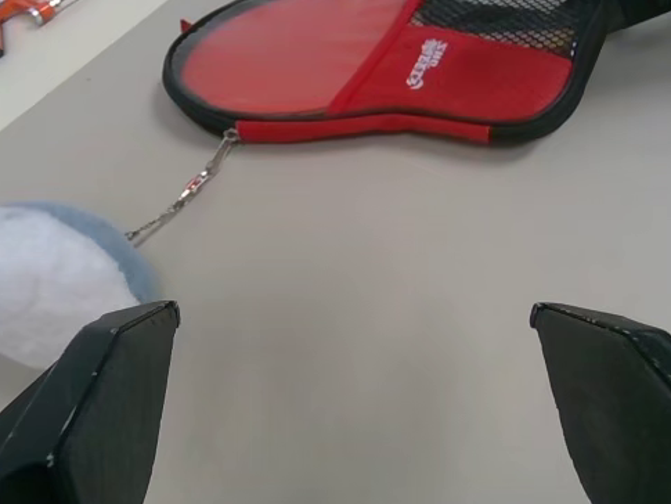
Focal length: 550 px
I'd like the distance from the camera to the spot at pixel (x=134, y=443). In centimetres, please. 7.4 centimetres
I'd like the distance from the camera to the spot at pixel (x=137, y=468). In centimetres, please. 7.6 centimetres
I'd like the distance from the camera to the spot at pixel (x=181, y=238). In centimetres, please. 25.2 centimetres
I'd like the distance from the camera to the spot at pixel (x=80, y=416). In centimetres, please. 6.0 centimetres
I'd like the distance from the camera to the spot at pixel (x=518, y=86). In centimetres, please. 26.0 centimetres
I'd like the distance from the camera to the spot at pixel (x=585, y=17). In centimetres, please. 27.8 centimetres
